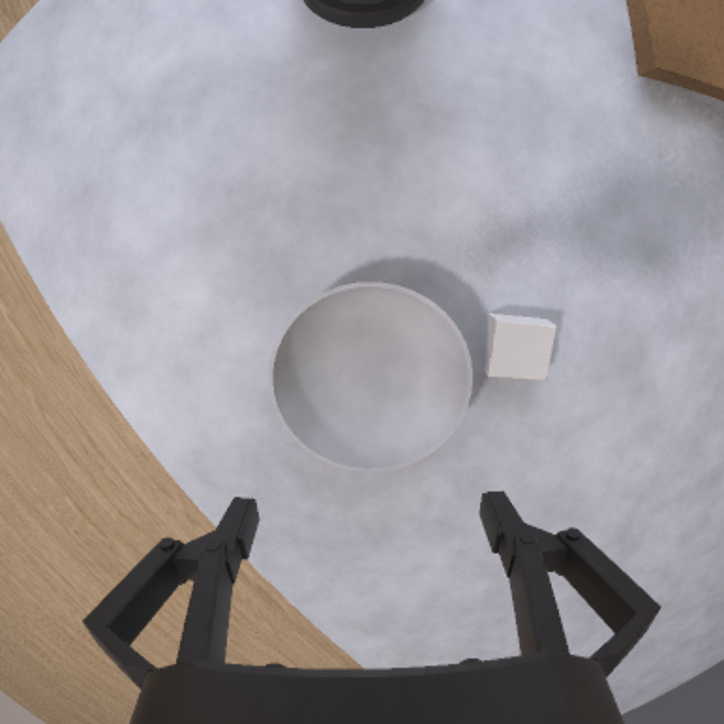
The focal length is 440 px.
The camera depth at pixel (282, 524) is 36 cm.
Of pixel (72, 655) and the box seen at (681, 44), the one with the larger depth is pixel (72, 655).
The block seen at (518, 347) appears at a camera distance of 28 cm.
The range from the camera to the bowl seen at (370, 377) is 31 cm.
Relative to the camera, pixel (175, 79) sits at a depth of 24 cm.
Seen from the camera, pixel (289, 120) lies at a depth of 26 cm.
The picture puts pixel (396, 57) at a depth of 24 cm.
